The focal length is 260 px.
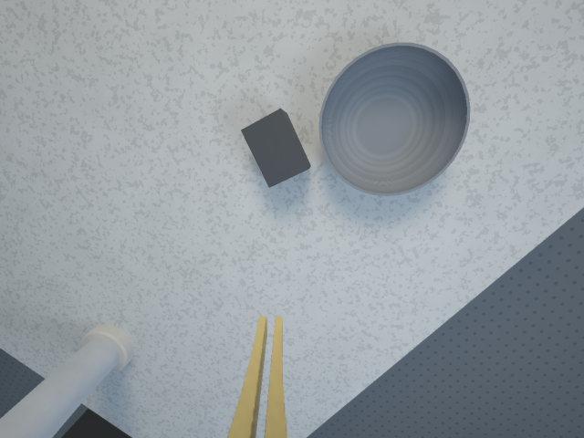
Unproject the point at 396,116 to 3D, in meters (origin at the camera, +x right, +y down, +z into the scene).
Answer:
(0.128, -0.126, 0.323)

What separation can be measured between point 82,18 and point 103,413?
0.704 meters

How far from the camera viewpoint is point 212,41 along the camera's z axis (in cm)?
33.2

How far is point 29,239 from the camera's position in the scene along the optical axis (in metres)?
0.453

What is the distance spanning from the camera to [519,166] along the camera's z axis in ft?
1.061

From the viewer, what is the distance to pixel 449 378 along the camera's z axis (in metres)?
1.236

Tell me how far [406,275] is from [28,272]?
64.3 cm

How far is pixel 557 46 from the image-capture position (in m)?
0.288

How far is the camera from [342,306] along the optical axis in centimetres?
40.6

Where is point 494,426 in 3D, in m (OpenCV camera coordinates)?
(0.975, 1.002, 1.273)

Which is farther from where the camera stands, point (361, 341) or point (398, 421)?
point (398, 421)

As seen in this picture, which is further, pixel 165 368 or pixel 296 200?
pixel 165 368

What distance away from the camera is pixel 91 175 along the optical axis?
40.5cm

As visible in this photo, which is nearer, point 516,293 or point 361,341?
point 361,341

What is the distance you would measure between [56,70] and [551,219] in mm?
692

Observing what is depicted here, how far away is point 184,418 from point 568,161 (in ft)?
2.420

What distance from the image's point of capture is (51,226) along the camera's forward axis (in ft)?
1.442

